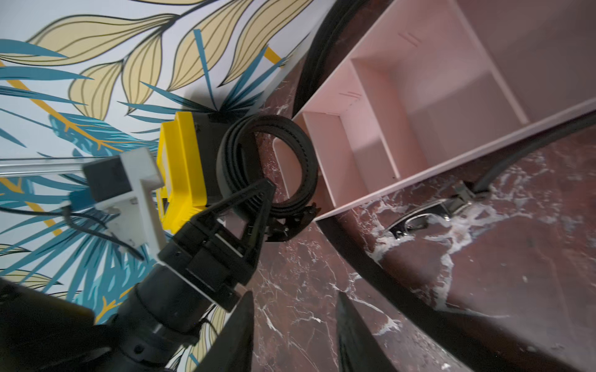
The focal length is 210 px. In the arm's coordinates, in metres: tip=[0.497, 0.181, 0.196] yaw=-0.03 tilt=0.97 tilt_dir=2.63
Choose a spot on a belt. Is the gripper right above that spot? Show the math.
Belt: at (292, 210)
Going straight down, the gripper lands at: (440, 231)
Gap right in the image ≈ -0.104 m
Gap up in the image ≈ 0.015 m
Image right, in the arm's axes = (cos(yaw), sin(yaw)) = (cos(-0.03), sin(-0.03)) = (1.000, -0.030)
Image up, in the arm's axes = (-sin(yaw), cos(yaw)) = (0.030, 1.000)
Move = gap right · image right + gap up · image up = -0.104 · (1.000, -0.030) + 0.015 · (0.030, 1.000) = (-0.104, 0.018) m
Goal = tip + move = (0.497, 0.181) + (-0.104, 0.018) = (0.393, 0.199) m
Length of the move = √((-0.104)² + 0.018²) = 0.106 m
Lined up (within 0.02 m)? 0.106 ≥ 0.02, so no
